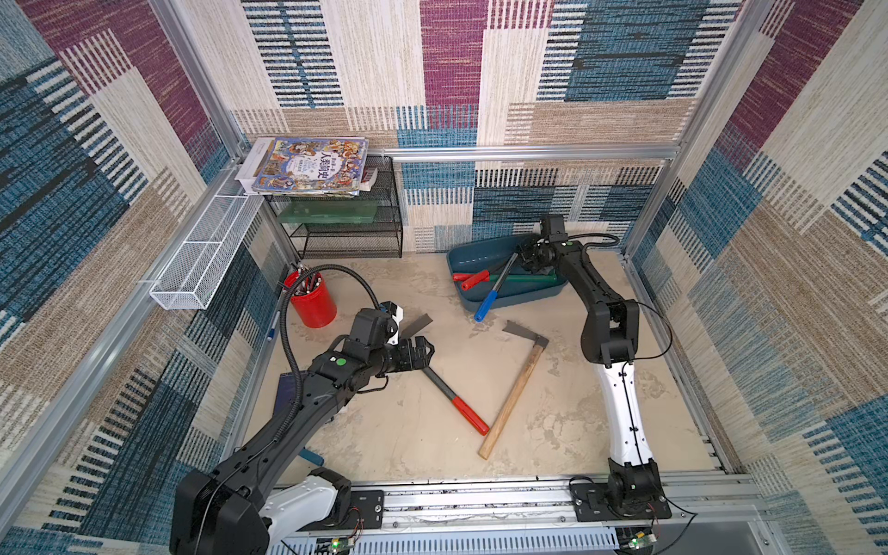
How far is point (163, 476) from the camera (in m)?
0.70
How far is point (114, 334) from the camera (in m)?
0.57
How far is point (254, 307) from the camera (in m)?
1.03
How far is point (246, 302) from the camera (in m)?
0.99
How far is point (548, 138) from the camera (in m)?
0.95
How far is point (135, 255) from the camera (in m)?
0.64
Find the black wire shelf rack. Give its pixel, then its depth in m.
(381, 239), 1.223 m
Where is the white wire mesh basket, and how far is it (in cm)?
(206, 253), 76.4 cm
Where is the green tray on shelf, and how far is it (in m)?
(317, 211), 1.018 m
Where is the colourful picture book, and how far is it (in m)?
(329, 167), 0.812 m
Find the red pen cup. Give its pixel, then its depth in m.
(312, 299), 0.947 m
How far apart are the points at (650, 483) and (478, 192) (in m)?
0.84
